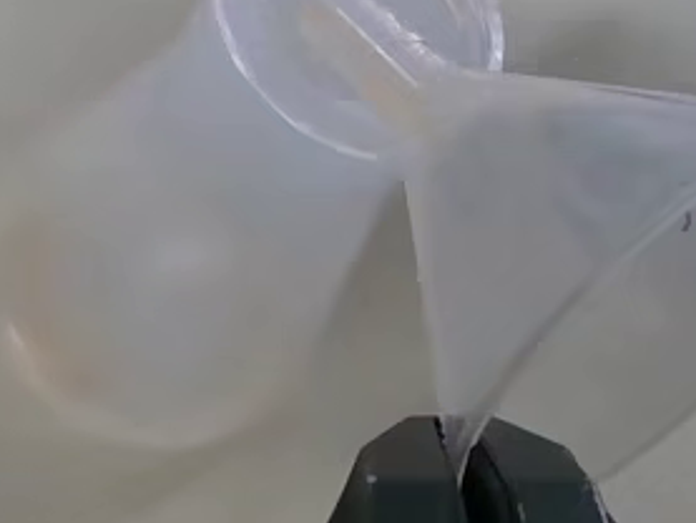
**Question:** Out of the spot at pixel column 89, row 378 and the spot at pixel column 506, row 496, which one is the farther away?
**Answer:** The spot at pixel column 89, row 378.

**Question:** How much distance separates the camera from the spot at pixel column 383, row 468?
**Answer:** About 3.0in.

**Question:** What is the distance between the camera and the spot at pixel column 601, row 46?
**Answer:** About 13.9in.

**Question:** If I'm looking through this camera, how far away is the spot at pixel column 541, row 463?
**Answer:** About 3.1in.

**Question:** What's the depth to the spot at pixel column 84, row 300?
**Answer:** About 9.7in.

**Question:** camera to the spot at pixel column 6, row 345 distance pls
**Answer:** About 9.2in.

